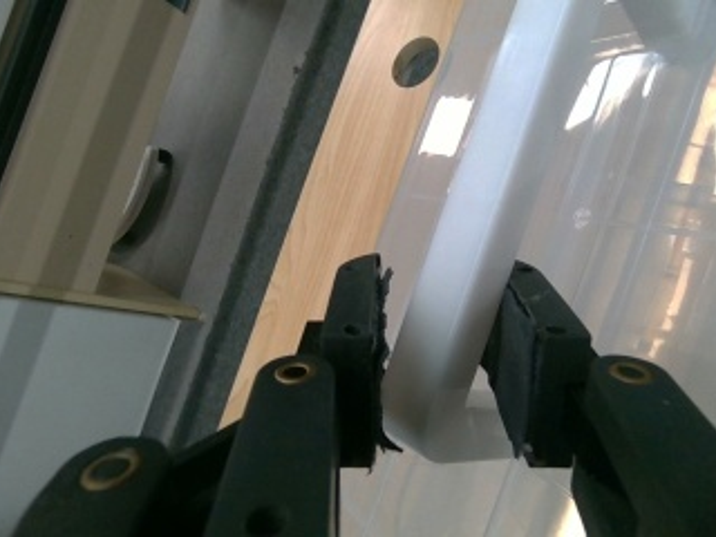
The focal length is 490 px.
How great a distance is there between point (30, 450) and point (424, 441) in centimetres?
152.6

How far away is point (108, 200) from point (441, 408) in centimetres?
139.1

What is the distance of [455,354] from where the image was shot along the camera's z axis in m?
0.09

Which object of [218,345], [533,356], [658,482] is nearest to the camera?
[658,482]

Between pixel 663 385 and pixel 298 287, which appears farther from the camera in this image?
pixel 298 287

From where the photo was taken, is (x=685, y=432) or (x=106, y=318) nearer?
(x=685, y=432)

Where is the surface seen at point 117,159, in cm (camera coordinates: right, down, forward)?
(-62.1, -28.1, 128.8)

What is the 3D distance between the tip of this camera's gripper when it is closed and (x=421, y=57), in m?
0.38

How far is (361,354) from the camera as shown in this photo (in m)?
0.08

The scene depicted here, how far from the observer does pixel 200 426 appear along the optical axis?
1.46 m

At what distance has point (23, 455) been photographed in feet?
4.18

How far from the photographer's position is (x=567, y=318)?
7.9cm

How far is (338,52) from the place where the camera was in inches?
56.28

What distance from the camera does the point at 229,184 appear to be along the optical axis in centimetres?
162.5

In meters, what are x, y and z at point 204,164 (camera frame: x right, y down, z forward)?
(-0.535, -0.365, 1.733)

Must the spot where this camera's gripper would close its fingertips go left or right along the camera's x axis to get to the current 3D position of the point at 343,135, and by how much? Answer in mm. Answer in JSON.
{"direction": "left", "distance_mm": 30}

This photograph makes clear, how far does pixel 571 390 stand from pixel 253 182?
60.77 inches

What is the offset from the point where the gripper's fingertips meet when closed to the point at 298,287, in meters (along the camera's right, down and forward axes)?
(-0.072, 0.011, 0.356)

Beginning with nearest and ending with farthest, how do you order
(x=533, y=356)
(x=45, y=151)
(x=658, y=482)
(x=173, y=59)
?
(x=658, y=482), (x=533, y=356), (x=45, y=151), (x=173, y=59)

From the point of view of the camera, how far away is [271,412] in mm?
66

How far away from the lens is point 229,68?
5.809 feet

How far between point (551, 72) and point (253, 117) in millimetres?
1642

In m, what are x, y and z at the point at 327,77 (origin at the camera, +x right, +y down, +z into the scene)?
(-0.088, -0.566, 1.439)

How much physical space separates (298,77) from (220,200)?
472 millimetres

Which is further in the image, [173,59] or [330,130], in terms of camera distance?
[173,59]

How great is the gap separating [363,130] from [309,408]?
0.42m

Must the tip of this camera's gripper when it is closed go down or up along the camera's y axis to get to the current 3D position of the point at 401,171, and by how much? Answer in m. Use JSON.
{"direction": "up", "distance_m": 0.092}
